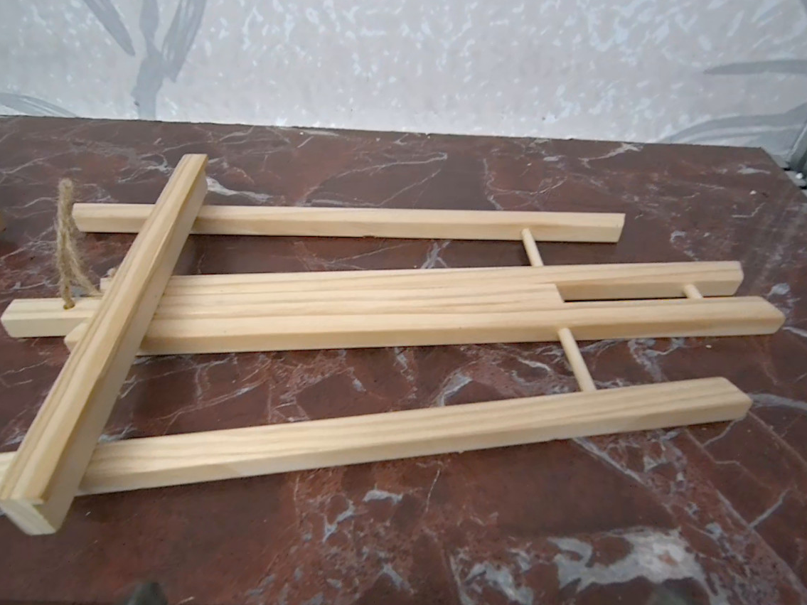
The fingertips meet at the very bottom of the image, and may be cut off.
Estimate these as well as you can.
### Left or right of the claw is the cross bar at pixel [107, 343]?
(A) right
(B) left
(B)

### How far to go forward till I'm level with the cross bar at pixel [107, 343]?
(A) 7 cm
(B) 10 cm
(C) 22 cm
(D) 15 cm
(B)

